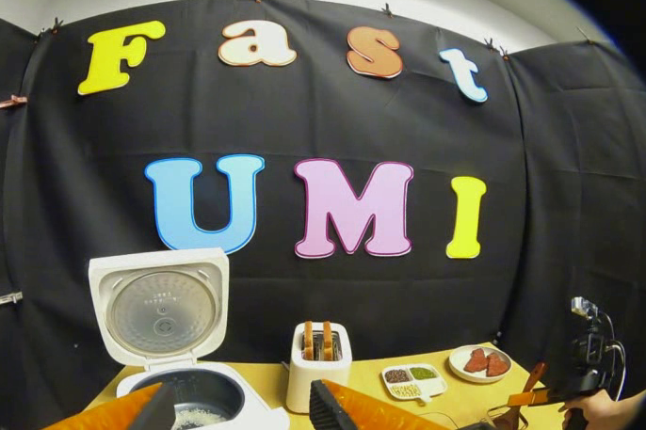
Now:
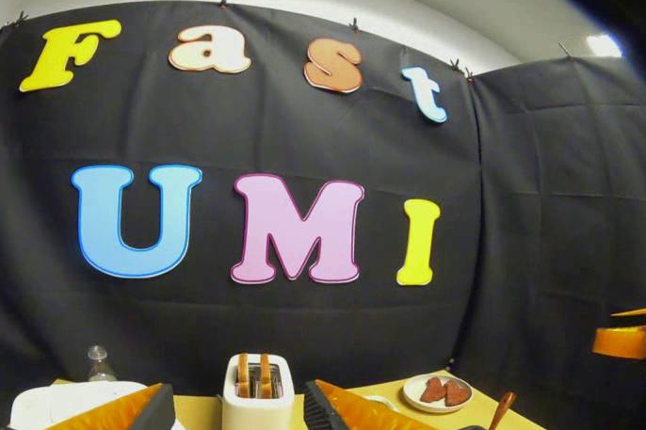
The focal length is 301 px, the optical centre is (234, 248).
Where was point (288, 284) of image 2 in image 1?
[347, 258]
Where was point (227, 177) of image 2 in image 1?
[287, 163]
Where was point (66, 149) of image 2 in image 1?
[135, 145]
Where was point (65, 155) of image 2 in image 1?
[135, 151]
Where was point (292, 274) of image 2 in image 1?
[350, 248]
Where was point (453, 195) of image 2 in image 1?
[498, 171]
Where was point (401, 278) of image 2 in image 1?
[451, 251]
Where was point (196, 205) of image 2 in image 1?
[261, 190]
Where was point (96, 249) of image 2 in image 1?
[173, 234]
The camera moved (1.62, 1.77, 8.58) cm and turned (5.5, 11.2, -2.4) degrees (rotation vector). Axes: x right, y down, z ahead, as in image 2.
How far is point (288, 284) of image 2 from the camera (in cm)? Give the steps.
Same point in image 1: (347, 258)
Lens distortion: small
Corrected for the turn = (347, 258) rotated by (-5.5, -11.2, 2.4) degrees = (283, 289)
Parallax in x = 283 - 288 = -5 px, too small to triangulate
Estimated depth: about 74.5 cm
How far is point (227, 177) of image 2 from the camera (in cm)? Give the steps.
Same point in image 1: (287, 163)
Lens distortion: too large to triangulate
Estimated depth: about 71.7 cm
